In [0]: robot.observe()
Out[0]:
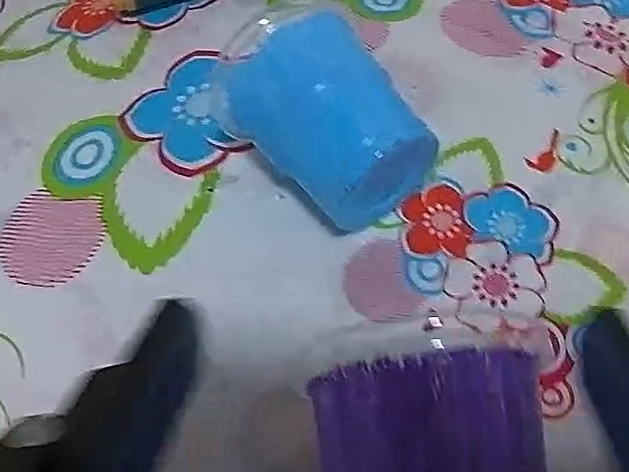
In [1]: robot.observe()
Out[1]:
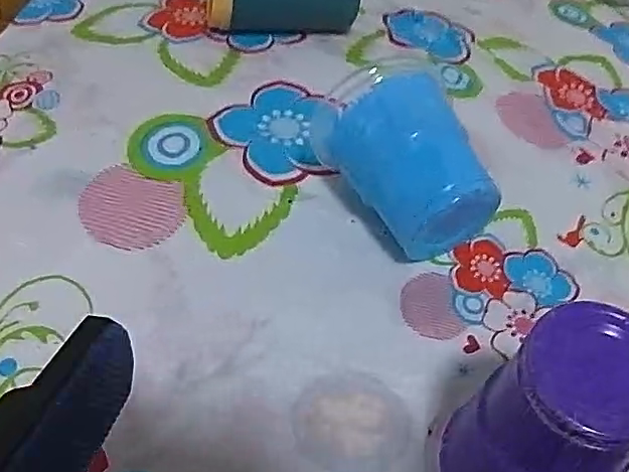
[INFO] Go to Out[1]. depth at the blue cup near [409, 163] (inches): 11
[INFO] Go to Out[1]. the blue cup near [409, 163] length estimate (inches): 3
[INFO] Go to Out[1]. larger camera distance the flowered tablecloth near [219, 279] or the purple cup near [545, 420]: flowered tablecloth
